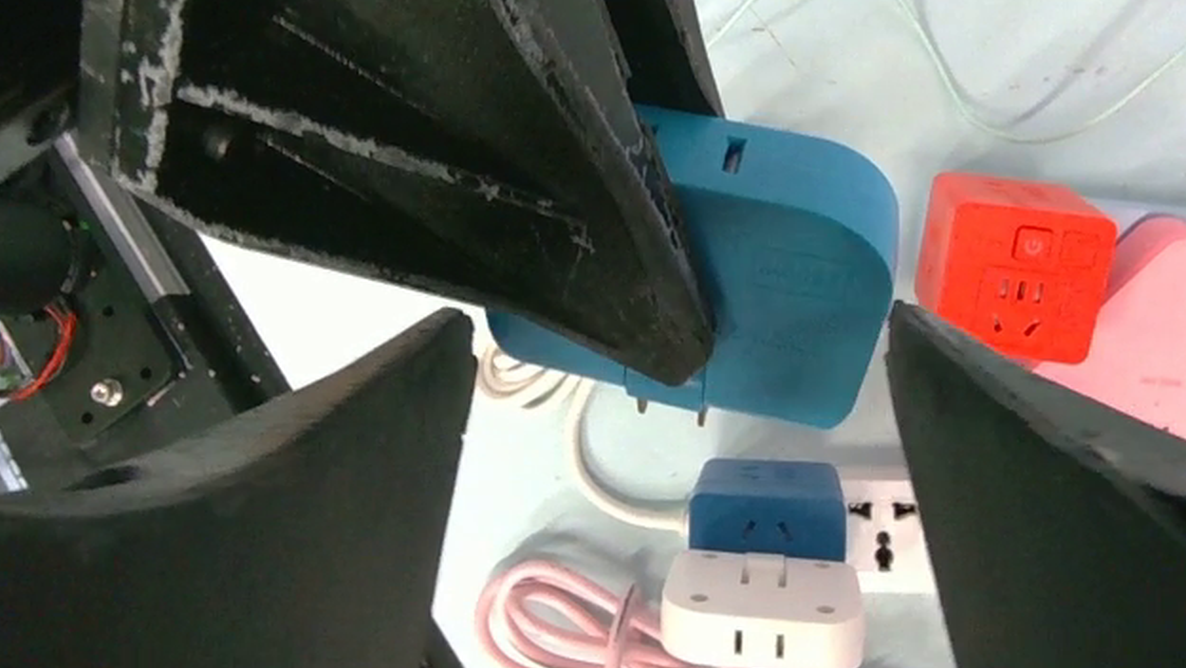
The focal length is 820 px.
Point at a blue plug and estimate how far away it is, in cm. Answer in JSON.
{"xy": [767, 505], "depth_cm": 30.7}
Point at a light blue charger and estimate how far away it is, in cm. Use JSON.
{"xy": [790, 207], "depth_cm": 10.9}
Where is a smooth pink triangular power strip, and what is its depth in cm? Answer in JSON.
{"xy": [1181, 365], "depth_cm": 33.5}
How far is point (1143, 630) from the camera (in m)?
0.067
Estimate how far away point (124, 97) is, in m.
0.089
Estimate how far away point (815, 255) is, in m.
0.114
